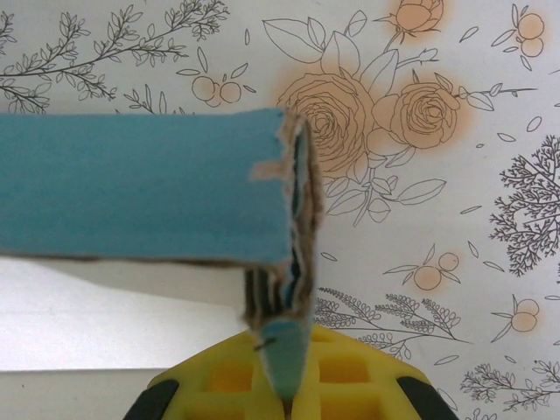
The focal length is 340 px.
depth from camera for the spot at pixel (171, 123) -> about 133 mm
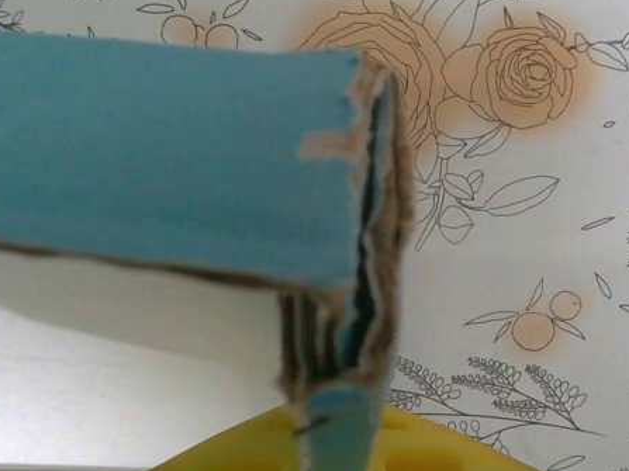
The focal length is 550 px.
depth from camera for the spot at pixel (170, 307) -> about 130 mm
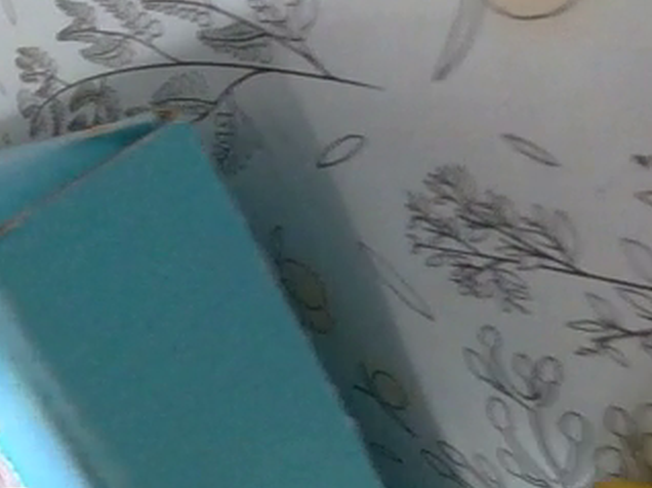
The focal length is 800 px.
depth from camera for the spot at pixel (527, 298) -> about 91 mm
